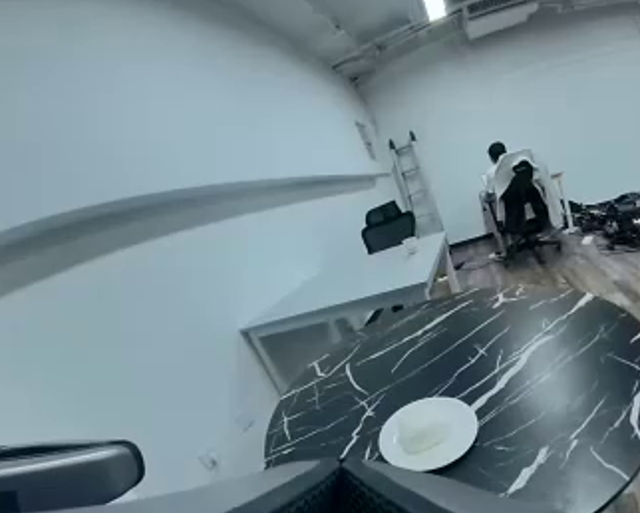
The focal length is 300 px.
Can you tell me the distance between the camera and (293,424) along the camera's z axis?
0.57 meters

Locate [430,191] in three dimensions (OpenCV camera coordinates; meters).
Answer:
(1.620, -0.994, 4.330)

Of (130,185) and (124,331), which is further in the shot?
(130,185)

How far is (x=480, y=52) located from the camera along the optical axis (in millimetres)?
3591

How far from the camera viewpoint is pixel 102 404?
0.88 metres

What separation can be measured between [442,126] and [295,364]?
3.94 metres

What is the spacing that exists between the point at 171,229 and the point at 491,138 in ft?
13.68

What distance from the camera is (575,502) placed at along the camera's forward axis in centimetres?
18.2

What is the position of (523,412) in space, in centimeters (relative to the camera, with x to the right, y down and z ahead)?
(29.5, 21.7, 34.0)

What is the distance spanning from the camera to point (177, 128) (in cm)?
148.4

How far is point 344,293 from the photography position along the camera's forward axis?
1333 millimetres

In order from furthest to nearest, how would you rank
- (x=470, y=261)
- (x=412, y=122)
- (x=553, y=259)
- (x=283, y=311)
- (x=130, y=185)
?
1. (x=412, y=122)
2. (x=470, y=261)
3. (x=553, y=259)
4. (x=283, y=311)
5. (x=130, y=185)

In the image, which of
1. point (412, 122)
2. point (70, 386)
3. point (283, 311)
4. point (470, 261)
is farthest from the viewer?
point (412, 122)

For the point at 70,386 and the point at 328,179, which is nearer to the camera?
the point at 70,386

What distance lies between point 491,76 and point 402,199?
2.19 m

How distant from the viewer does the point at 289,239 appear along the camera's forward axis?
83.86 inches

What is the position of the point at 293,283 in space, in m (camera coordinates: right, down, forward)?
(-0.182, 0.179, 2.022)

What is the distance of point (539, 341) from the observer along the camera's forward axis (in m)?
0.48

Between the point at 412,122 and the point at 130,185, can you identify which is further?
the point at 412,122

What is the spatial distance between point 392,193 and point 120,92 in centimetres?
375.6

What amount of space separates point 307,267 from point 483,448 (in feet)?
6.33

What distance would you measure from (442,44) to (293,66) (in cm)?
248.7

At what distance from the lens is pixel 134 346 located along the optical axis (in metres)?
1.07
